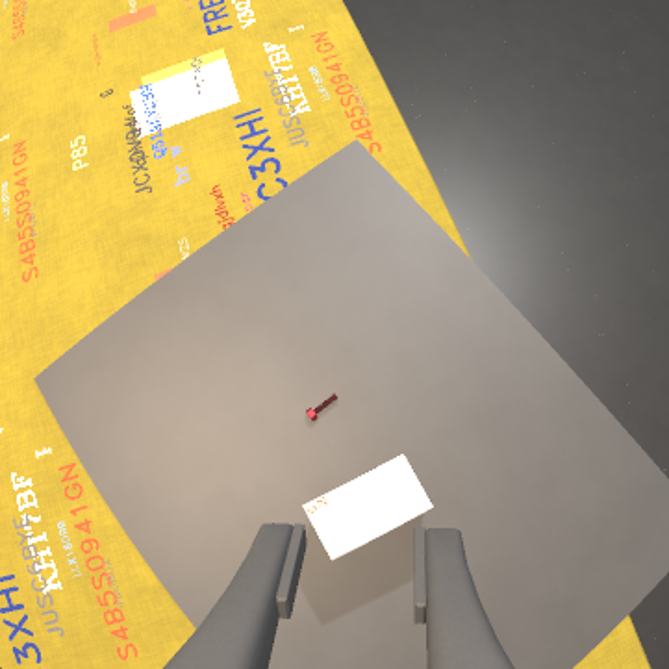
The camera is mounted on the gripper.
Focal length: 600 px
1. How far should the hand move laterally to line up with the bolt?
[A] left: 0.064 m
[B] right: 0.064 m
A
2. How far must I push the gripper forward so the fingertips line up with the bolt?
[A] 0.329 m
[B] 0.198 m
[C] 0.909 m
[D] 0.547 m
A
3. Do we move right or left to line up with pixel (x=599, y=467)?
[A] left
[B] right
B
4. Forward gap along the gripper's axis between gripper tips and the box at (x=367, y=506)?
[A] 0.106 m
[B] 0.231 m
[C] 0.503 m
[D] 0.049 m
B
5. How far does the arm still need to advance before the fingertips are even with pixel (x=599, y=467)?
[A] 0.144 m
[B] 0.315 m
B
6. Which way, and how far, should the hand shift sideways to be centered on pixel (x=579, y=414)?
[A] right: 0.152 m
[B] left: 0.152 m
A
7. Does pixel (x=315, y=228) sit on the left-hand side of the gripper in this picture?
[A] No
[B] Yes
B
